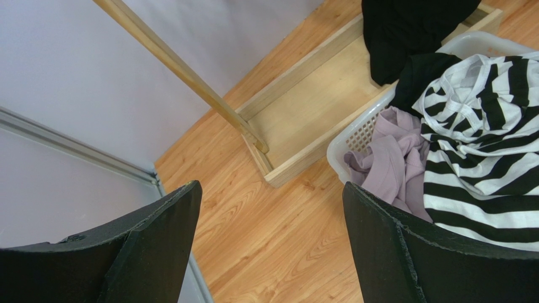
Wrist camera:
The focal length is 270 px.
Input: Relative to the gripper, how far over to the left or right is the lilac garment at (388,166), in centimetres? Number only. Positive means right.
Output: 17.0
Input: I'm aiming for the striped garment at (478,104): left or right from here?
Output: right
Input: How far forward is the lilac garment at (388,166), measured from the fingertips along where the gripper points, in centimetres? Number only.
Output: 16.5
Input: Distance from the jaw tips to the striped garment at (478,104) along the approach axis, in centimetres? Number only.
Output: 22.9
